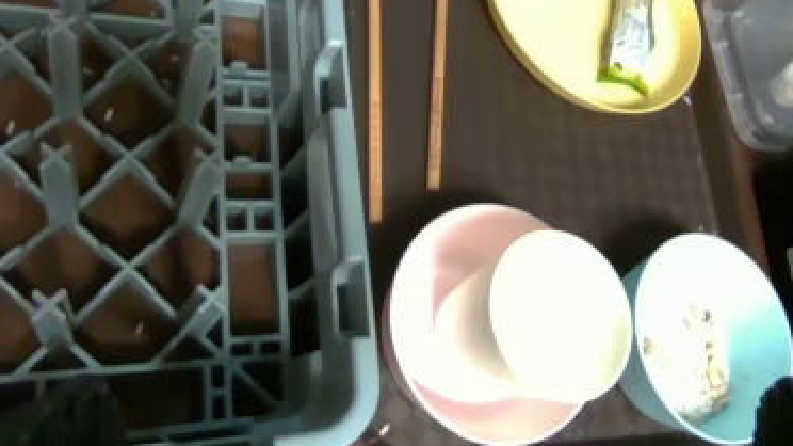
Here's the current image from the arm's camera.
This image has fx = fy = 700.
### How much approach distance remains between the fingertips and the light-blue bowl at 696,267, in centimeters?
29.8 cm.

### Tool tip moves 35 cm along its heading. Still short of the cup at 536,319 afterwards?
No.

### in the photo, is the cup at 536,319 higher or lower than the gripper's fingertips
Higher.

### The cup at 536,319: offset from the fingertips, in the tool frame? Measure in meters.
0.048 m to the right, 0.122 m down, 0.177 m forward.

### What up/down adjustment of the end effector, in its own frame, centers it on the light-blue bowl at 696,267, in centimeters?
17.6 cm down.

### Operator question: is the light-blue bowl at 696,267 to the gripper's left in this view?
No.

